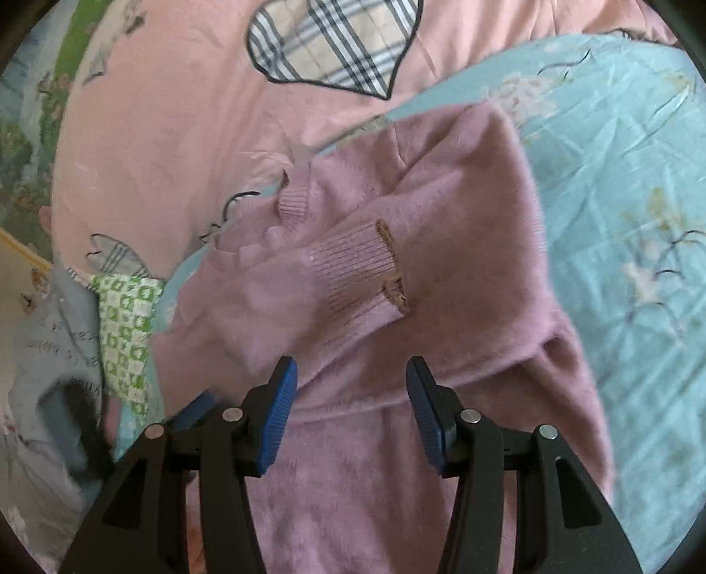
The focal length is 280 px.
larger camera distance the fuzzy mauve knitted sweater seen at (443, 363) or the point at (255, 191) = the point at (255, 191)
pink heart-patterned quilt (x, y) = (166, 131)
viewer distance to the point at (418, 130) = 191 mm
